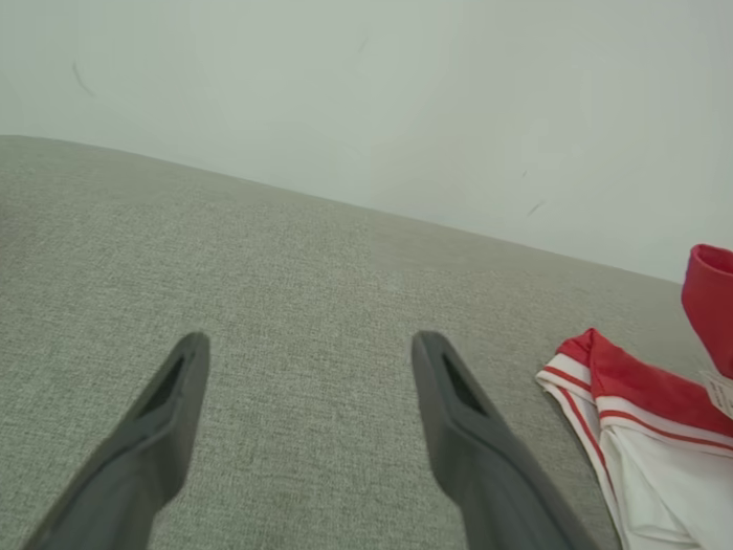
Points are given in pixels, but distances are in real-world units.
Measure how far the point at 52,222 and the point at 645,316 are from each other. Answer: About 0.413 m.
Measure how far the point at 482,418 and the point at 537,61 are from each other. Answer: About 0.591 m.
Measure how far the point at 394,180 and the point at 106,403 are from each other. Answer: About 0.495 m.
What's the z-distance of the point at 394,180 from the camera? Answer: About 0.635 m.
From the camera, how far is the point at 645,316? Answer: About 0.393 m.
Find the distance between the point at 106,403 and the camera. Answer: About 0.188 m.
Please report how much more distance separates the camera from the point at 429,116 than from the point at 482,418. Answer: About 0.527 m.
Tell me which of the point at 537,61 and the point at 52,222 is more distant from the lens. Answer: The point at 537,61.
